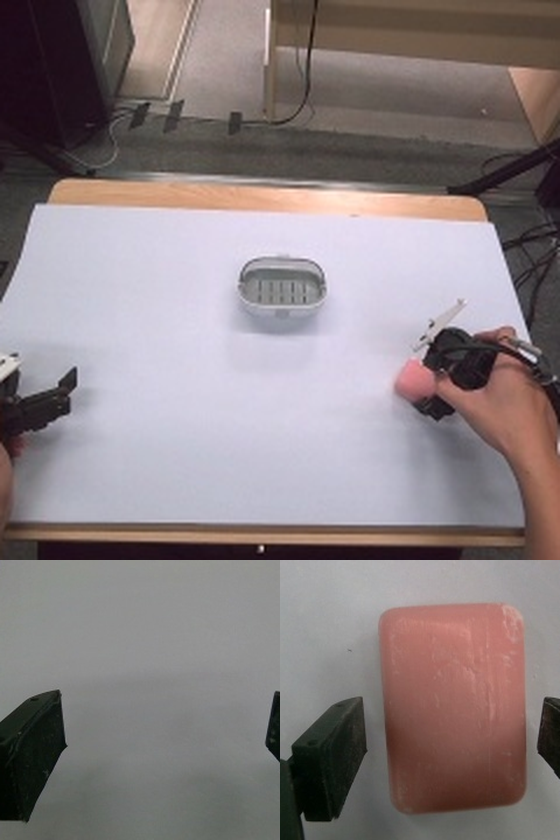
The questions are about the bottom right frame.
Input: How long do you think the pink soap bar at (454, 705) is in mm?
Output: 73 mm
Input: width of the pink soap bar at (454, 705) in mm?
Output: 50 mm
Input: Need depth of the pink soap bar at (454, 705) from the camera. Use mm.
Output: 89 mm
